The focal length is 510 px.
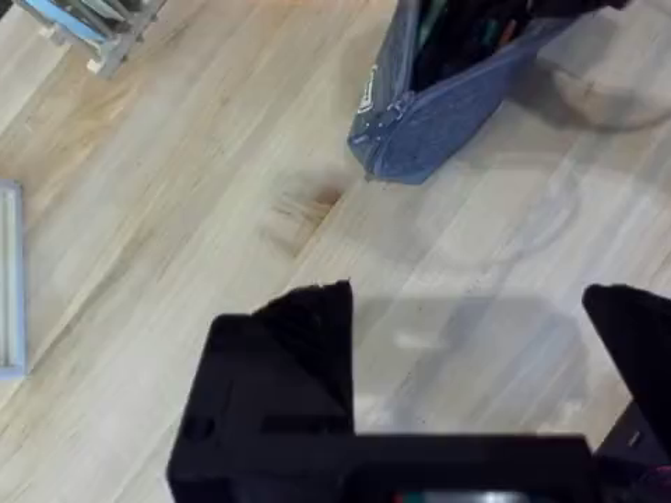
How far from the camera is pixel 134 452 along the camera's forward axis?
448 mm

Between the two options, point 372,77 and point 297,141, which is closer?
point 372,77

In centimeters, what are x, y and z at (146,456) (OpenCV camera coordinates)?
(-16.4, 17.8, 44.6)

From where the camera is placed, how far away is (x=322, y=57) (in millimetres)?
476

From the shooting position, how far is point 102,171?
19.47 inches

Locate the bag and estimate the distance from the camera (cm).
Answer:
[449, 91], 37.1 cm

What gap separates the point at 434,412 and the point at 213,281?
0.222 meters

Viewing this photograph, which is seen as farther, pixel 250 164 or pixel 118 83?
pixel 118 83

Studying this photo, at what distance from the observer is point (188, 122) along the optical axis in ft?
1.601

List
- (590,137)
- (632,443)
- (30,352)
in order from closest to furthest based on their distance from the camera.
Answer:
(632,443)
(590,137)
(30,352)

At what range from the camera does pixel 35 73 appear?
52.3 centimetres

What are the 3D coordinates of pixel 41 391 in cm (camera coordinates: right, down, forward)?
(-26.7, 12.8, 47.1)

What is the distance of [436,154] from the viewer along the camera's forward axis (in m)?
0.420

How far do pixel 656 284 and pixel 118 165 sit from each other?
1.592 ft

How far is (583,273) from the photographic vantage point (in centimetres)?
41.0

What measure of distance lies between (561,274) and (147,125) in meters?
0.399

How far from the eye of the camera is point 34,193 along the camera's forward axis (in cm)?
50.3

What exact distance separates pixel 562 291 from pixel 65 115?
1.610 ft
